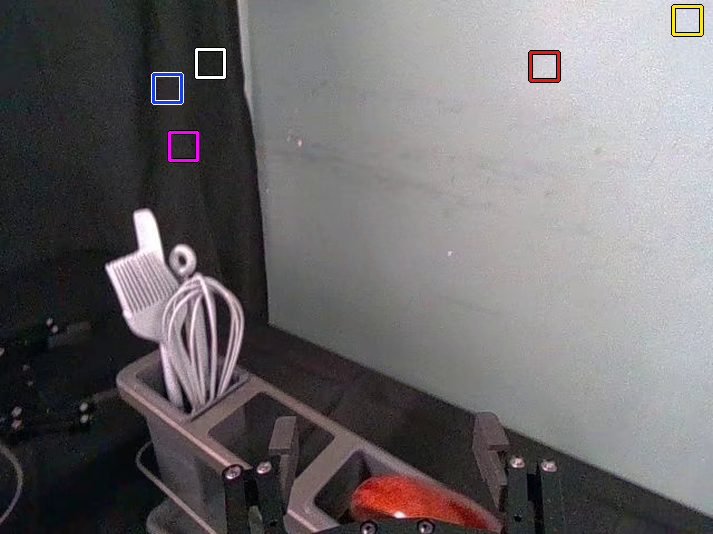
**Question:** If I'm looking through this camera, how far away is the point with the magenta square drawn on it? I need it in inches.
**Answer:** From where the picture was taken, the point with the magenta square drawn on it is about 32.2 inches away.

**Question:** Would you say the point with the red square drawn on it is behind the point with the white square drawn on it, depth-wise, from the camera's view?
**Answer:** no

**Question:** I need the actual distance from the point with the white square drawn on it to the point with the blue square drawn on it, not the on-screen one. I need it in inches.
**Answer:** Measured in 3D, the distance from the point with the white square drawn on it to the point with the blue square drawn on it is 3.4 inches.

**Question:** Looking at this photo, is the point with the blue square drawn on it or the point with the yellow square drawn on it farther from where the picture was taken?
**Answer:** In terms of distance to the camera, between the point with the blue square drawn on it and the point with the yellow square drawn on it the larger belongs to the point with the blue square drawn on it.

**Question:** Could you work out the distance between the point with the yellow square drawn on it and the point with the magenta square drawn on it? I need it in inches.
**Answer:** The point with the magenta square drawn on it lies at a distance from the point with the yellow square drawn on it of about 30.4 inches.

